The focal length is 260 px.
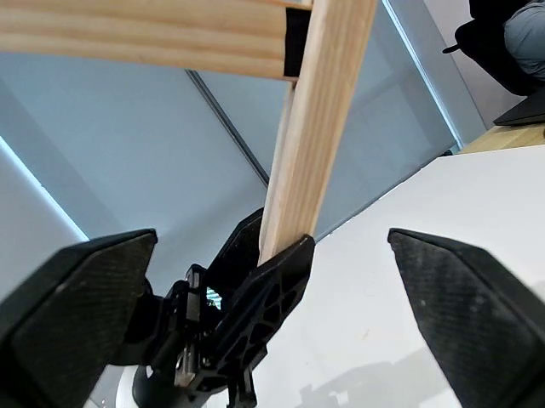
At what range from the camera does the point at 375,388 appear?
231 mm

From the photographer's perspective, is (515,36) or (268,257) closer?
(268,257)

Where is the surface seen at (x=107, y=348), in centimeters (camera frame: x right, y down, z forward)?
(-4.5, 3.5, 7.0)

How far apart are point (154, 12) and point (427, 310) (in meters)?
0.127

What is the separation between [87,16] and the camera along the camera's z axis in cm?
8.1

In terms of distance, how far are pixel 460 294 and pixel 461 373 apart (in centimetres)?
1.9

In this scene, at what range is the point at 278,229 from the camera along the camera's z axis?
0.113m

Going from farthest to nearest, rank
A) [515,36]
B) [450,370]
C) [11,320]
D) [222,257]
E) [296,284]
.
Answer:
[515,36] > [222,257] > [296,284] > [450,370] > [11,320]

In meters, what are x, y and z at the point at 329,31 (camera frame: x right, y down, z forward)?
(0.019, -0.064, 0.089)

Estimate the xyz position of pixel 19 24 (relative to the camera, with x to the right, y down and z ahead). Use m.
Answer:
(-0.080, -0.062, 0.078)

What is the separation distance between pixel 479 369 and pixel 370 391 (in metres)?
0.216

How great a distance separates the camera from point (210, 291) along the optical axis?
0.541ft

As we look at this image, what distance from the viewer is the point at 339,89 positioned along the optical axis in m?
0.098

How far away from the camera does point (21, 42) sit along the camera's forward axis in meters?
0.080

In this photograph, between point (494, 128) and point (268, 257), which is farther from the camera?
point (494, 128)

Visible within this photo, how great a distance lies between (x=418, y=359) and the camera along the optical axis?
0.754ft

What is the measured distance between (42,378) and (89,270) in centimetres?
2.3

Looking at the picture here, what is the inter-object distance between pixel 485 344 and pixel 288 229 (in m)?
0.074

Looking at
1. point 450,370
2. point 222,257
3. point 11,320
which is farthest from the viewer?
point 222,257

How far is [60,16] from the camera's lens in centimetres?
8.0

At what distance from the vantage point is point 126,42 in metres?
0.086

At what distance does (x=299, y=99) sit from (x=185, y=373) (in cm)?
13.4

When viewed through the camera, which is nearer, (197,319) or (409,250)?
(409,250)
